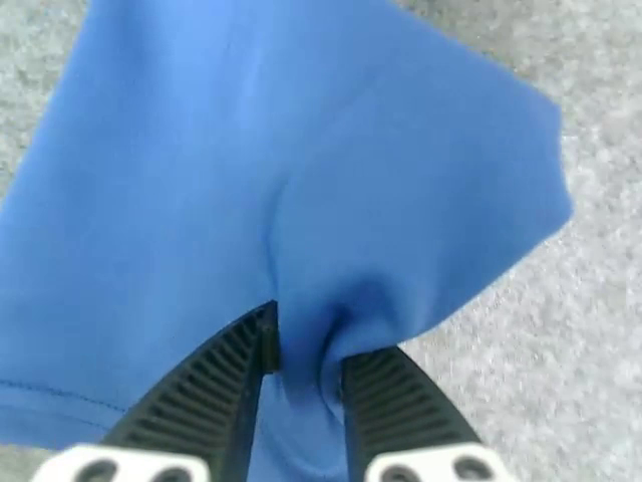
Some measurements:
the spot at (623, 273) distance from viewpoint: 194 mm.
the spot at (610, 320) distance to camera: 198 mm.
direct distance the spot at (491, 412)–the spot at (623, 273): 82 mm.
